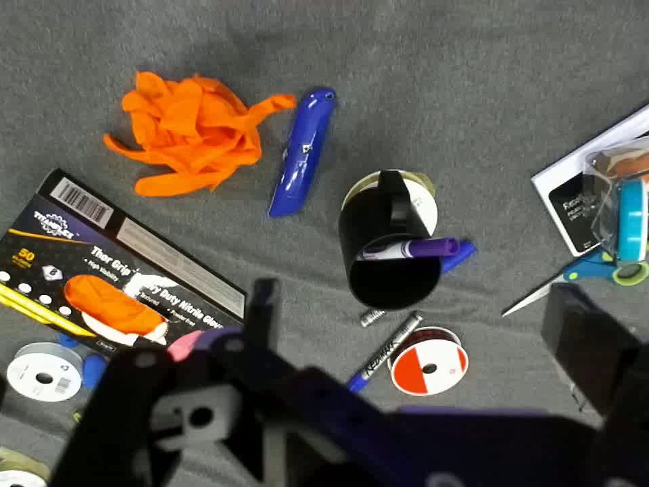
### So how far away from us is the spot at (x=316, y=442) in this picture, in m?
0.082 metres

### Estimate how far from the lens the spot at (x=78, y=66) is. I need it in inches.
17.4 inches

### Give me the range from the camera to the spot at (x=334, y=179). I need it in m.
0.519 metres

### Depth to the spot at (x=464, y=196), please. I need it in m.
0.544 metres

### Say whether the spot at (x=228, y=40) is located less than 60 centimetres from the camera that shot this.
yes

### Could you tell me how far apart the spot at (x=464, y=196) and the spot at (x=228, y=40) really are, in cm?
29.0 centimetres

